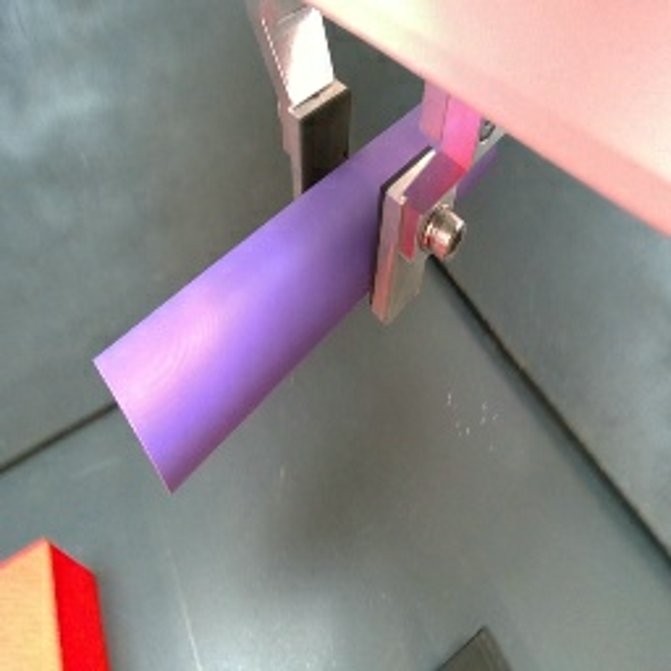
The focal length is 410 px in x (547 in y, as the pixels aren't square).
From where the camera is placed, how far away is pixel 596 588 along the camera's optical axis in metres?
0.233

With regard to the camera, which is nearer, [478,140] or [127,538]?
[478,140]

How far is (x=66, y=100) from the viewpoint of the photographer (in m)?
0.256

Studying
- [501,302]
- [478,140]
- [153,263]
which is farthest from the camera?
[501,302]

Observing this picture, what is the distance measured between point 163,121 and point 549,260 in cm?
27.6

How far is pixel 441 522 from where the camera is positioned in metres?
0.252

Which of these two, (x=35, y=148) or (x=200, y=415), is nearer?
(x=200, y=415)

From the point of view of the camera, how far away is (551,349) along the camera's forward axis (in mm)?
280

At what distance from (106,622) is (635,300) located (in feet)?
1.135

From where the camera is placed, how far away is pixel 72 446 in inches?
10.92

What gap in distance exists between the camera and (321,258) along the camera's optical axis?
0.391 ft

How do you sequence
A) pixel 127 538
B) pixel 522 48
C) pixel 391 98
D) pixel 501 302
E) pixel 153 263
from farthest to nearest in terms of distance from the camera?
pixel 391 98 > pixel 501 302 > pixel 153 263 > pixel 127 538 > pixel 522 48

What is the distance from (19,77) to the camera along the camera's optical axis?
24.7 centimetres

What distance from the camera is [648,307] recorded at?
0.248 metres

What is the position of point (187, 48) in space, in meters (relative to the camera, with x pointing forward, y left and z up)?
(0.277, 0.095, 0.148)

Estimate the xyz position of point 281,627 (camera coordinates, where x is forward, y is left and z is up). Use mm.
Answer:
(226, 25, -121)

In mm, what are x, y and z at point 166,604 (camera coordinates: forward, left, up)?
(232, 92, -114)

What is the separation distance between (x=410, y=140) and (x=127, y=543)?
0.235m

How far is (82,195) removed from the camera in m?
0.264

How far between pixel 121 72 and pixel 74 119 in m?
0.038

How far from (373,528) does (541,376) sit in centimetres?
14.1

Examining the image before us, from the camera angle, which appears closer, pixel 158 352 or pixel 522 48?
pixel 522 48

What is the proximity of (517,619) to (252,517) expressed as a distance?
15.9 cm
